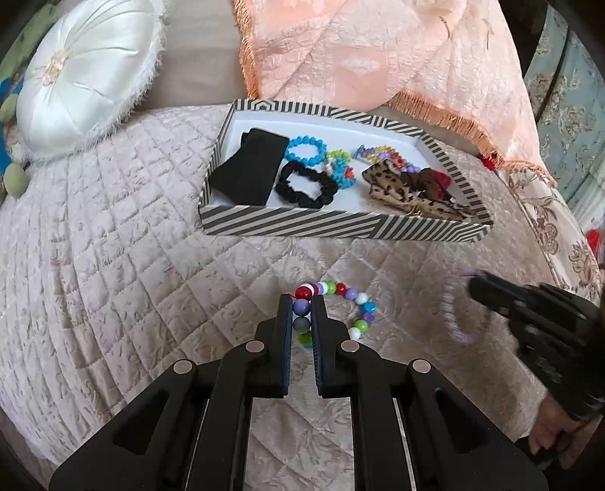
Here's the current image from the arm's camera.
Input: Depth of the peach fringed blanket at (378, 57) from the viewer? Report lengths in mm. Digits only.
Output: 298
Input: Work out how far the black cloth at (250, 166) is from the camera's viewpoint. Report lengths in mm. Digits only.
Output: 194
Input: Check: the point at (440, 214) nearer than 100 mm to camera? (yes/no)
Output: No
